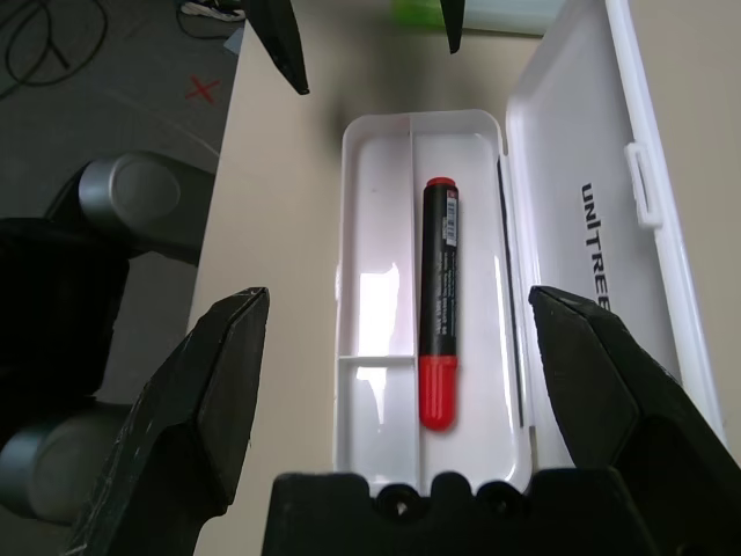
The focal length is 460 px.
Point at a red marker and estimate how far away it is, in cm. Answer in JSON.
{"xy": [438, 324], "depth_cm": 21.7}
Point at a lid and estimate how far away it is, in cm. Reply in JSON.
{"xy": [582, 165], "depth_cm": 18.4}
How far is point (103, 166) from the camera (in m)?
0.404
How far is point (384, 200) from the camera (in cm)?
25.0
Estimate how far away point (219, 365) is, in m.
0.088
